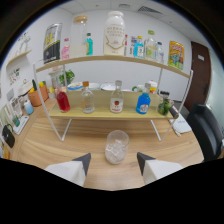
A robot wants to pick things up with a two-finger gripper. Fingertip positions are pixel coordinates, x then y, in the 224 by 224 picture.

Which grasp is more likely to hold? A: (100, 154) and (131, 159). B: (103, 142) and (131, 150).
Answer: B

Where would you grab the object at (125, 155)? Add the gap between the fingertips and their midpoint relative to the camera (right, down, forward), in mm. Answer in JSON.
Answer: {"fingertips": [[103, 142], [131, 146]], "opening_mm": 83, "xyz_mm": [16, 93, 241]}

